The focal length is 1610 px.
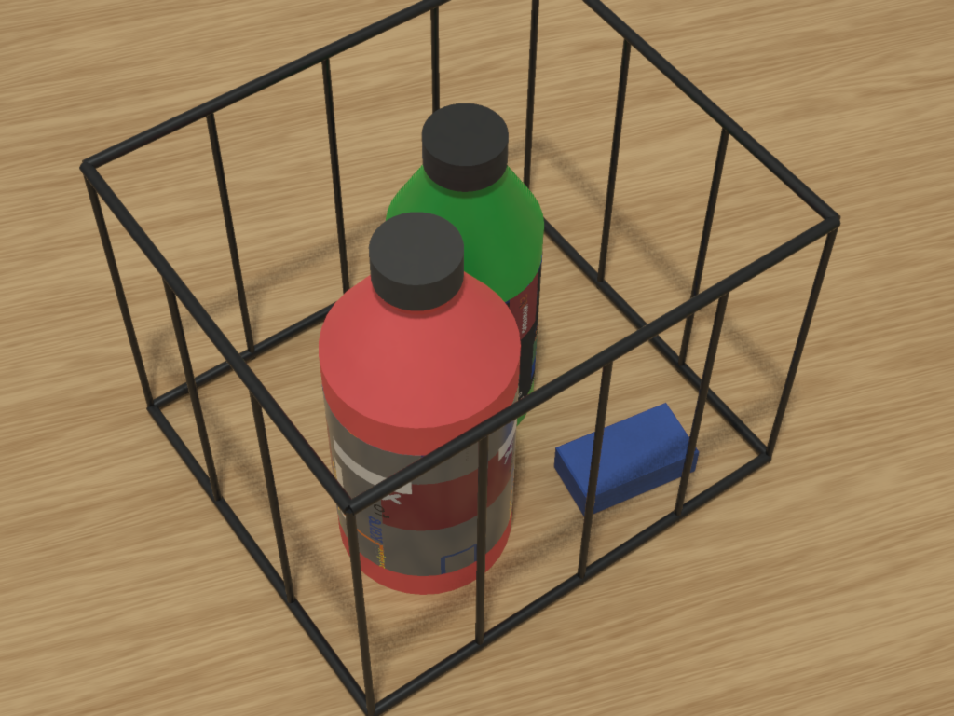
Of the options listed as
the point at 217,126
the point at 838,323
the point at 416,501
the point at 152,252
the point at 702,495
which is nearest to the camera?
the point at 152,252

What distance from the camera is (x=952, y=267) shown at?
71.7 cm

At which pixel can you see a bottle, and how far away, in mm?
[415,396], 521 mm

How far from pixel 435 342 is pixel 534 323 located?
0.369 feet

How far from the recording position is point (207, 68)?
2.581 ft

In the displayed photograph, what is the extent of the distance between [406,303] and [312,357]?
0.188 m

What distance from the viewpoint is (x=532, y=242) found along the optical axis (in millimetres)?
580

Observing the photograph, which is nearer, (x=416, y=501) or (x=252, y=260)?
(x=416, y=501)

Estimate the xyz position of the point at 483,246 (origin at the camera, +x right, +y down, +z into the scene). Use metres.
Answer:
(0.002, -0.039, 0.567)

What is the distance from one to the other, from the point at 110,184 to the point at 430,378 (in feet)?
0.934

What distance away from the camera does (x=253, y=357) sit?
68.1cm

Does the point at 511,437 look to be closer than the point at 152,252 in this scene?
No

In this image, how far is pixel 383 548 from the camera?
59.5 cm

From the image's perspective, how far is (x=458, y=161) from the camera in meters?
0.545

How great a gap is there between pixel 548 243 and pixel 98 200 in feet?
0.757

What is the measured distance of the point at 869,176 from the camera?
749mm

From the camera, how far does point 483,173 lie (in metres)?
0.549

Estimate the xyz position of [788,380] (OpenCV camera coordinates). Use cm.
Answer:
(11.8, 0.9, 60.8)
